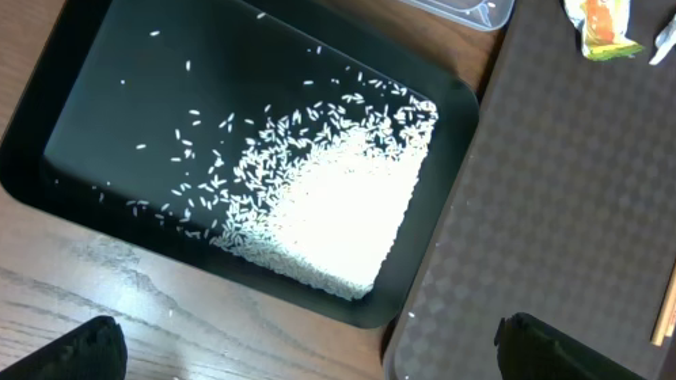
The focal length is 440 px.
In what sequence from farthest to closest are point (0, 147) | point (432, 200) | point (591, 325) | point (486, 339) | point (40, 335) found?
point (591, 325) > point (486, 339) > point (432, 200) > point (40, 335) > point (0, 147)

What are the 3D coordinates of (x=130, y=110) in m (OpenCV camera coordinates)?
(-0.141, -0.054, 0.290)

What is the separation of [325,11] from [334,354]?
0.258 m

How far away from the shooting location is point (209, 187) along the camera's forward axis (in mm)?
308

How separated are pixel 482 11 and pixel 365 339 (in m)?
0.277

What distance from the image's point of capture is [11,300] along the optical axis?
0.915 feet

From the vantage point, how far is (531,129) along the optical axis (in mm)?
376

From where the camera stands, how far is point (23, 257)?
279mm

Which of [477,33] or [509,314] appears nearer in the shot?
[477,33]

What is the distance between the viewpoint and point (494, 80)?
0.365m

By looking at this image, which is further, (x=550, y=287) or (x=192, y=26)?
(x=550, y=287)

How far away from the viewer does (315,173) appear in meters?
0.329

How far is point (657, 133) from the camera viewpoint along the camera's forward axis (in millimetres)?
413

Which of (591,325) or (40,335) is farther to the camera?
(591,325)

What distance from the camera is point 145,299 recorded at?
30.3 centimetres

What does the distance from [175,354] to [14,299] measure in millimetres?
114

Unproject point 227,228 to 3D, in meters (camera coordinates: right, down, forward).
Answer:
(-0.080, 0.028, 0.314)

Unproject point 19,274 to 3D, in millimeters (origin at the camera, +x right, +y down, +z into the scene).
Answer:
(-213, 57, 279)

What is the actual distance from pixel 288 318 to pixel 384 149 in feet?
0.485

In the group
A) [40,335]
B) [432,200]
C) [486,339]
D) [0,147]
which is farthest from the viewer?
[486,339]

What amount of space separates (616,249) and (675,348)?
123mm

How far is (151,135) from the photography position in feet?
0.967

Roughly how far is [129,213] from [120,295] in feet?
0.189
